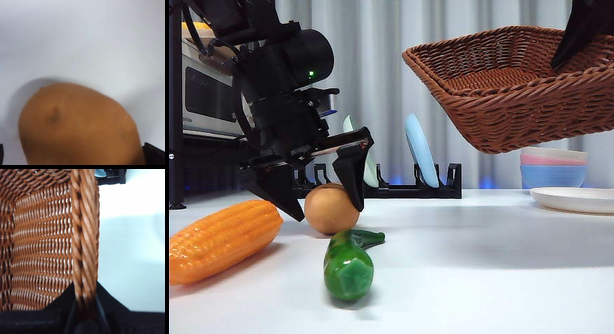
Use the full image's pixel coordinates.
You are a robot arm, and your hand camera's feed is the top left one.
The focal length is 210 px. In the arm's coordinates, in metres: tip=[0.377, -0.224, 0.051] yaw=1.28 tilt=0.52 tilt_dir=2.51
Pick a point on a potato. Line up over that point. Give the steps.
Potato: pixel (82, 152)
Going straight down, the gripper lands at: (74, 150)
Gap right in the image ≈ -0.002 m
Gap up in the image ≈ 0.001 m
Image right, in the arm's axes = (cos(yaw), sin(yaw)) = (cos(1.28), sin(1.28)) = (0.287, 0.958)
Image up, in the arm's axes = (-sin(yaw), cos(yaw)) = (-0.958, 0.287)
Move = gap right · image right + gap up · image up = -0.002 · (0.287, 0.958) + 0.001 · (-0.958, 0.287) = (-0.002, -0.002) m
New position = tip + move = (0.377, -0.224) + (-0.002, -0.002) = (0.375, -0.226) m
Length of the move = √((-0.002)² + (-0.002)²) = 0.003 m
Already lined up (within 0.02 m)? 0.003 < 0.02, so yes
